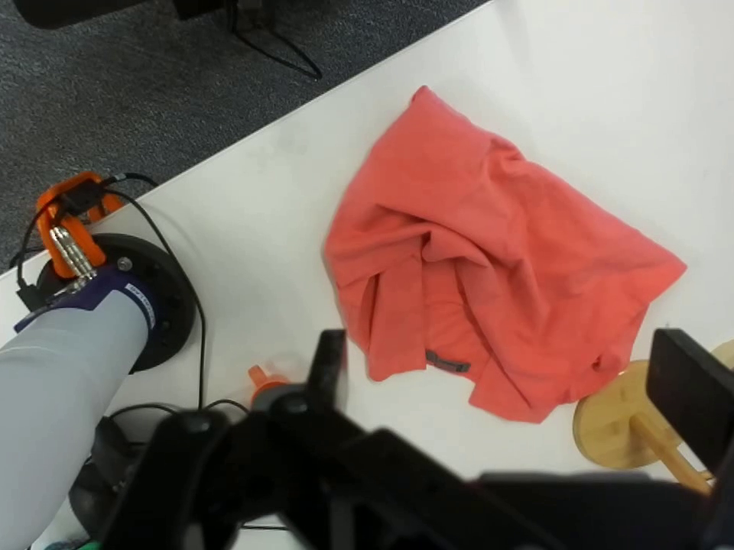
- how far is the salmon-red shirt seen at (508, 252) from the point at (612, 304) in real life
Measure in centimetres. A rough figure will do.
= 16
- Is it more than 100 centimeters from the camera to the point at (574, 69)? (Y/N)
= N.
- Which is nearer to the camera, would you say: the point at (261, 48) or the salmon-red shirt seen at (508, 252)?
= salmon-red shirt seen at (508, 252)
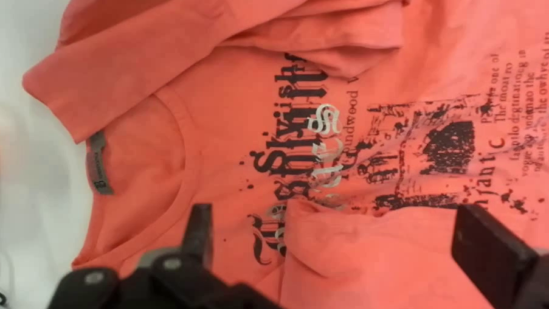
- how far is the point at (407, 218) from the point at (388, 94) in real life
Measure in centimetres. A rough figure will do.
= 10
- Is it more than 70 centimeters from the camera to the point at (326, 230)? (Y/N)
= N.
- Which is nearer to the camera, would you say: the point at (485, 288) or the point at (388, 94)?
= point at (485, 288)
